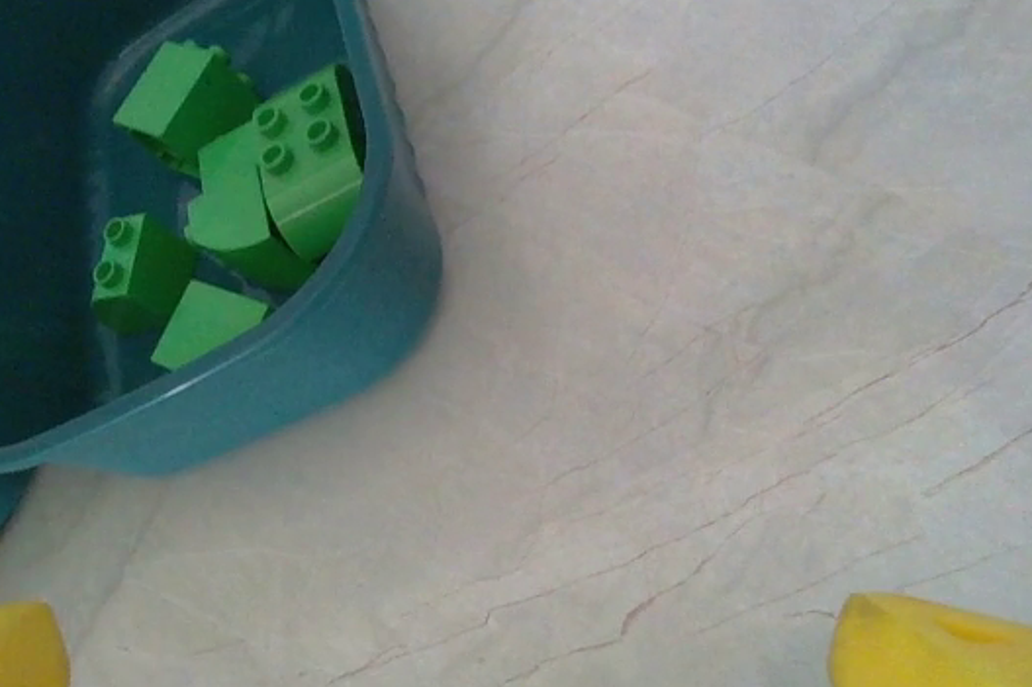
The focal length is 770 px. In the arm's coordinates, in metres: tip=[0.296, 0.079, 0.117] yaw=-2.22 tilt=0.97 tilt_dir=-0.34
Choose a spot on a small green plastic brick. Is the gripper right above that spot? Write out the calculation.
Small green plastic brick: pixel (143, 269)
Where the gripper would land: (629, 673)
Error right in the picture ≈ -0.146 m
Error up in the picture ≈ 0.131 m
Picture right, in the arm's axes = (cos(yaw), sin(yaw)) = (cos(-2.22), sin(-2.22)) = (-0.605, -0.797)
Picture up, in the arm's axes = (-sin(yaw), cos(yaw)) = (0.797, -0.605)
Move = error right × picture right + error up × picture up = -0.146 × (-0.605, -0.797) + 0.131 × (0.797, -0.605) = (0.193, 0.037) m
Goal = tip + move = (0.296, 0.079) + (0.193, 0.037) = (0.489, 0.116) m
Distance to move = √(0.193² + 0.037²) = 0.197 m
Lined up (within 0.02 m)? 0.197 ≥ 0.02, so no
